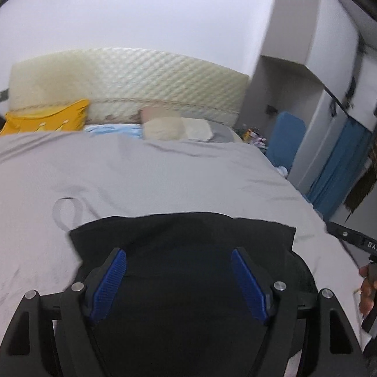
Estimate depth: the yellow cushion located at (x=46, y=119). Somewhere near 73.1 cm.
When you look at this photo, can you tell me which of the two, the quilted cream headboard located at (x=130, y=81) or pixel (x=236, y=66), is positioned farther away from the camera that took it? Pixel (x=236, y=66) is further.
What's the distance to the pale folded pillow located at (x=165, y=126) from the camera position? It's 95.0 cm away.
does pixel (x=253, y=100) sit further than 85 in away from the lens No
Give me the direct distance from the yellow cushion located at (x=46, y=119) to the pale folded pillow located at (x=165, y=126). I'd say 72.3 cm.
